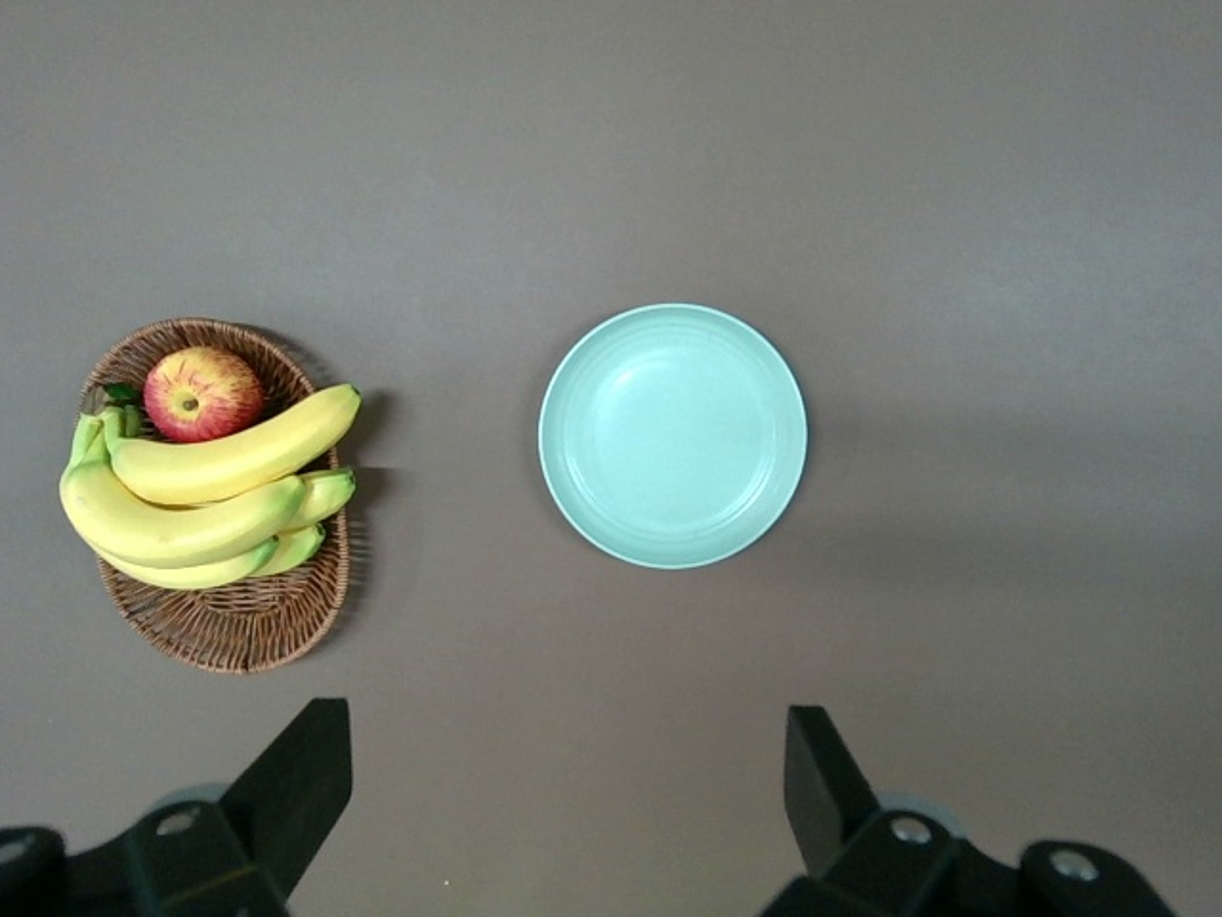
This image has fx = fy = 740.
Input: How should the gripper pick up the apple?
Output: Grip gently around its sides.
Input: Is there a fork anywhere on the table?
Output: No, there is no fork in view.
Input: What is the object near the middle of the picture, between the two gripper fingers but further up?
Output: It is a round, light turquoise plate.
Input: Give your best guess for how wide the mint-green plate at [673, 436] is. (Unit: cm)
Output: approx. 20.0 cm
